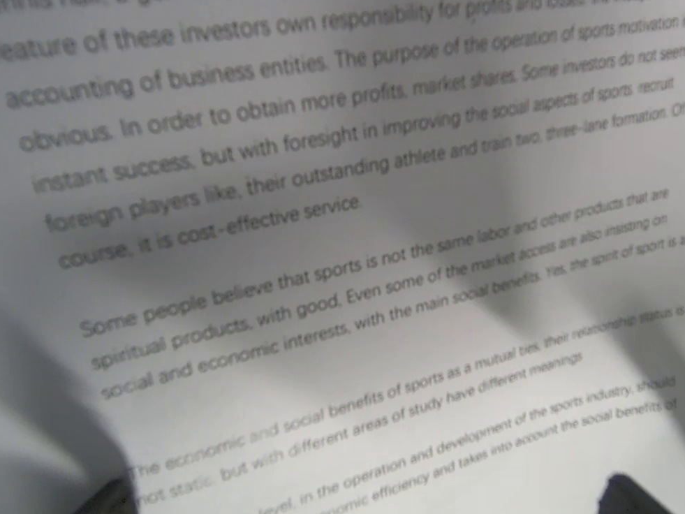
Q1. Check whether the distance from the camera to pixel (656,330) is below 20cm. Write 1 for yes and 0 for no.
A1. 1

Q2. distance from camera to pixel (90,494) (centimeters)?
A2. 9.9cm.

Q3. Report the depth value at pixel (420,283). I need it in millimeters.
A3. 106mm.

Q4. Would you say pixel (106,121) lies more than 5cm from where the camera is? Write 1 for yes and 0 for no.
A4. 1

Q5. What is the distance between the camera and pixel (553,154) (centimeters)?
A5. 10.5cm.

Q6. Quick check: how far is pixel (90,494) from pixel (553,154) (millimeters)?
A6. 119mm.

